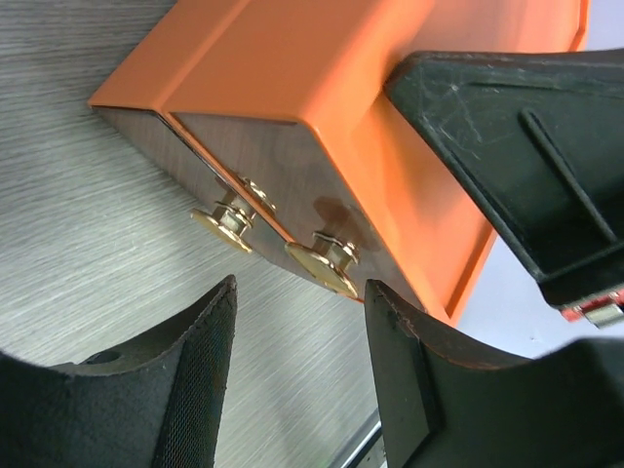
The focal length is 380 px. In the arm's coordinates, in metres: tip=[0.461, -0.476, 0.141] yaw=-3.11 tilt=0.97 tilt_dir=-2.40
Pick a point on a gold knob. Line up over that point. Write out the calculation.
Gold knob: at (327, 265)
Going straight down, the gripper lands at: (156, 226)
Gap right in the picture: about 0.011 m
Gap up in the picture: about 0.005 m (as if seen from straight overhead; perspective puts the point's pixel below the landing spot)
Picture right, in the arm's axes = (cos(yaw), sin(yaw)) = (cos(-3.11), sin(-3.11)) = (-1.000, -0.032)
Picture up, in the arm's axes = (-sin(yaw), cos(yaw)) = (0.032, -1.000)
Move = gap right * picture right + gap up * picture up = 0.011 * (-1.000, -0.032) + 0.005 * (0.032, -1.000) = (-0.011, -0.005) m
Goal = tip + move = (0.461, -0.476) + (-0.011, -0.005) = (0.450, -0.481) m
Length of the move = sqrt((-0.011)^2 + (-0.005)^2) = 0.012 m
Already lined up (within 0.02 m)? 0.012 < 0.02, so yes
